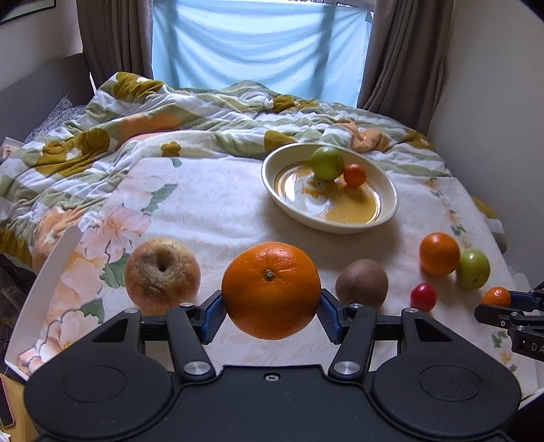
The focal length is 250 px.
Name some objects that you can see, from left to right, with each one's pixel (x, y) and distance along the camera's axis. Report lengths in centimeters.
- floral blanket: [94, 172]; 68.6 cm
- floral blanket: [219, 208]; 32.5 cm
- white oval dish: [280, 158]; 37.6 cm
- blue curtain: [305, 50]; 117.0 cm
- green fruit: [327, 163]; 34.9 cm
- brown kiwi: [365, 282]; 22.2 cm
- red cherry tomato: [423, 297]; 23.3 cm
- green fruit: [473, 271]; 24.4 cm

